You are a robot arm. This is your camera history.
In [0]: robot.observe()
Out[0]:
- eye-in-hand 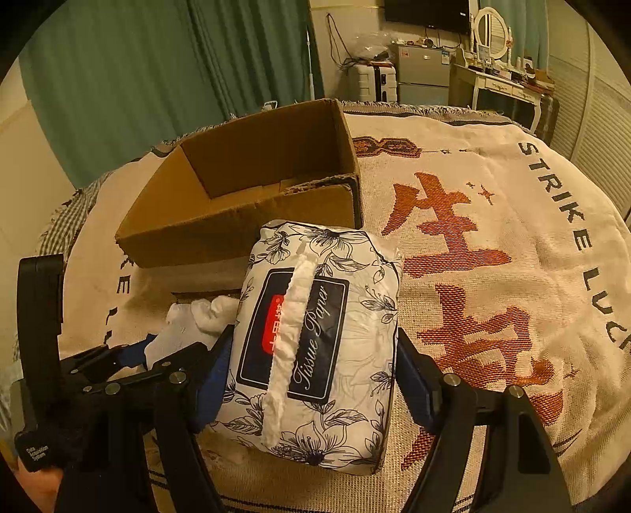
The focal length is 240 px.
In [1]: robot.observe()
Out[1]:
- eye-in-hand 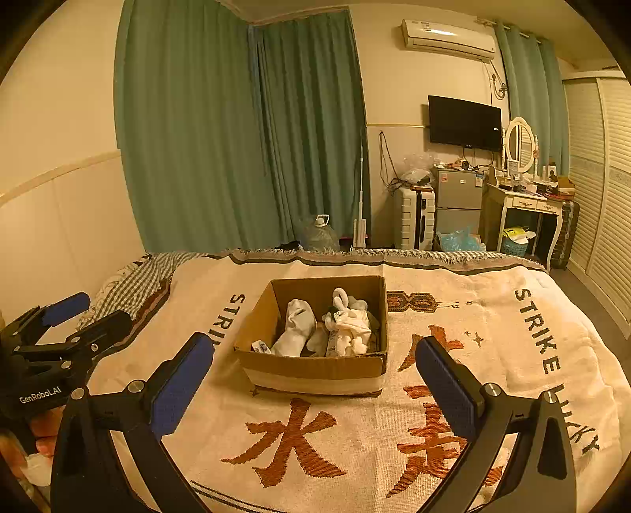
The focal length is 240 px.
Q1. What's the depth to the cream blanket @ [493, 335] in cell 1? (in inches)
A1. Estimated at 14.9 inches.

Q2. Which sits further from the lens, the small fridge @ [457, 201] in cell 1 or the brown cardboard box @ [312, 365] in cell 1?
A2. The small fridge is more distant.

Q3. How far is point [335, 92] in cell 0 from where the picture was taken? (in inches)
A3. It's about 64.5 inches away.

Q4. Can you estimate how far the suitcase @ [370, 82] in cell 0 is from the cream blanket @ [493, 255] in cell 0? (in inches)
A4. Somewhere around 61.8 inches.

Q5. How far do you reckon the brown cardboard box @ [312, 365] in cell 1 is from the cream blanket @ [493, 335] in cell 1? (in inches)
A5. 14.7 inches or so.

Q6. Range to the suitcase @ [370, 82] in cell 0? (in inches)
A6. Depth: 48.6 inches.

